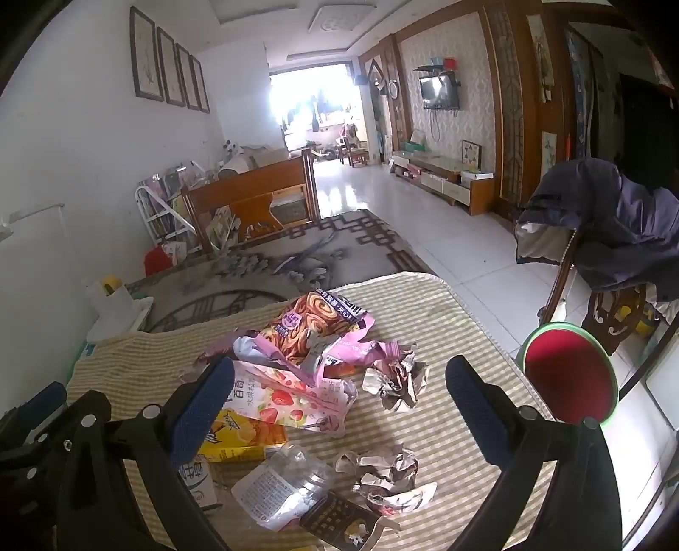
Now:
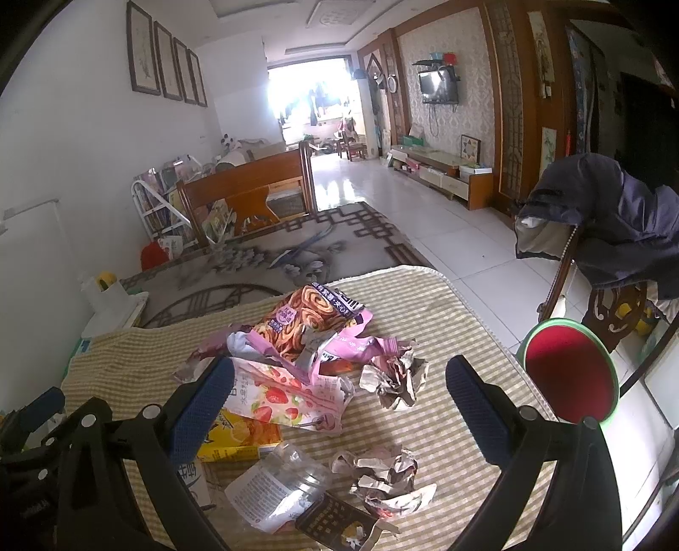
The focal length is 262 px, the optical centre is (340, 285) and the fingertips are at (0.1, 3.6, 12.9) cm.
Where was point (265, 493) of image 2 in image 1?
[271, 491]
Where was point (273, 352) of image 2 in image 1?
[279, 356]
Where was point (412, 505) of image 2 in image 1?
[413, 502]
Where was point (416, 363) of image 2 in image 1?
[417, 367]
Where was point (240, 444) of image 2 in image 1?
[247, 444]
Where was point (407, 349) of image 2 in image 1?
[408, 353]
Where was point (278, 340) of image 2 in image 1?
[283, 344]
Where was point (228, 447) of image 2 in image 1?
[235, 447]
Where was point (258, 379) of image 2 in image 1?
[264, 382]
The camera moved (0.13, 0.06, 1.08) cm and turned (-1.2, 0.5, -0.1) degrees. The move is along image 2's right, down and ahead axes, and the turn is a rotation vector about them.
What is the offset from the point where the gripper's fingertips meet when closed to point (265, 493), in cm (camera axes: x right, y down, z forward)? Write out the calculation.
Same point in image 1: (271, 491)
Lens distortion: too large to triangulate
Depth ≈ 15.9 cm
Right of the camera ≈ -6.2 cm
Down from the camera ≈ 17.3 cm
From the fingertips = (right, down, depth) - fingertips = (-6.2, 17.3, 15.9) - (0.1, 3.6, 12.9) = (-6.3, 13.7, 3.0) cm
Would closing now pinch that exact spot? no
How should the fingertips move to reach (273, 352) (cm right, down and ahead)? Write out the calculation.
Same point in image 1: (279, 356)
Lens distortion: small
With the camera's turn undone = (279, 356) rotated by (1.2, -0.5, 0.1) degrees = (277, 350)
Parallax in x = 277 - 273 = 4 px, too small to triangulate
Depth ≈ 24.8 cm
Right of the camera ≈ -6.7 cm
Down from the camera ≈ 6.7 cm
From the fingertips = (right, down, depth) - fingertips = (-6.7, 6.7, 24.8) - (0.1, 3.6, 12.9) = (-6.8, 3.1, 11.9) cm
Would closing now pinch that exact spot? no
